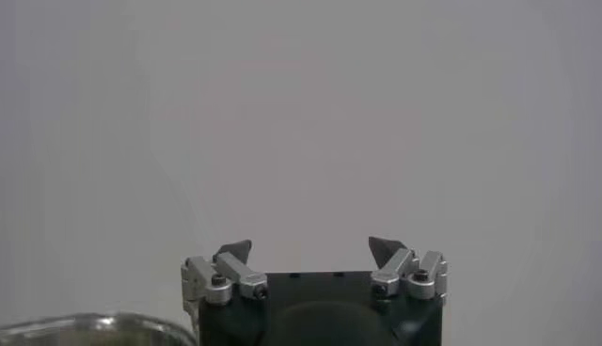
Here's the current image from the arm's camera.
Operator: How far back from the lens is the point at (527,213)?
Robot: 48.9 centimetres.
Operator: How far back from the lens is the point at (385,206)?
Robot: 54.5 centimetres.
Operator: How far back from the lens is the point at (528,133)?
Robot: 49.3 centimetres.
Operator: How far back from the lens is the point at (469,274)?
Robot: 51.0 centimetres.
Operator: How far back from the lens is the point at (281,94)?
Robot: 57.0 centimetres.
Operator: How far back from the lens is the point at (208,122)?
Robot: 56.6 centimetres.
